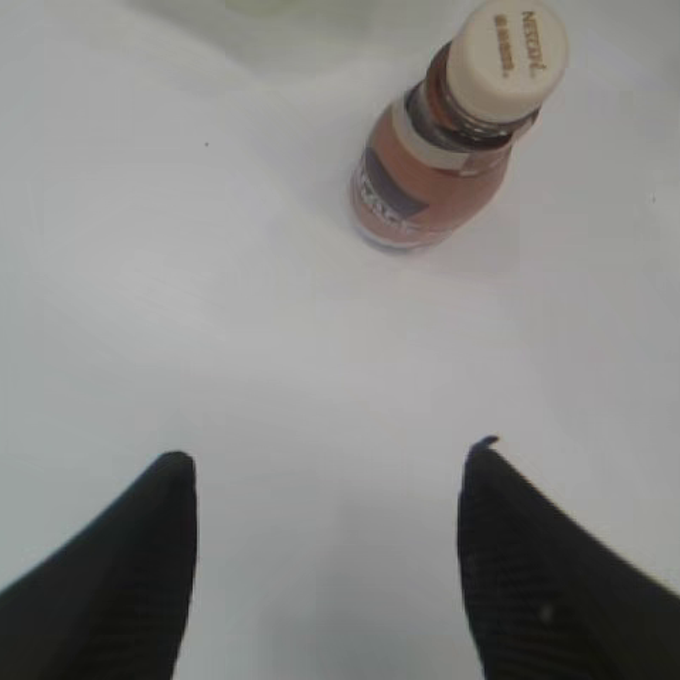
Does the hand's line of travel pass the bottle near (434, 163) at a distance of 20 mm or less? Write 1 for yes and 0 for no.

0

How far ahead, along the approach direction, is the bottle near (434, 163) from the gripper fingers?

The gripper's remaining advance to be level with the bottle near (434, 163) is 0.151 m.

